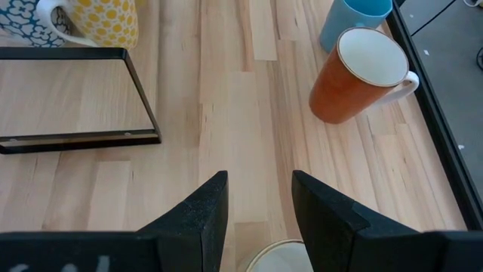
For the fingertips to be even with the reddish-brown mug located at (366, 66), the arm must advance 21 cm.
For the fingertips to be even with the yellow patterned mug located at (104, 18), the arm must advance 21 cm.
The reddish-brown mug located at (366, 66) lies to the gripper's right.
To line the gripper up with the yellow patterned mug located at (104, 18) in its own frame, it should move 17 cm to the left and 8 cm up.
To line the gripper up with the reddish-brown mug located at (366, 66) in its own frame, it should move 14 cm to the right and 3 cm up.
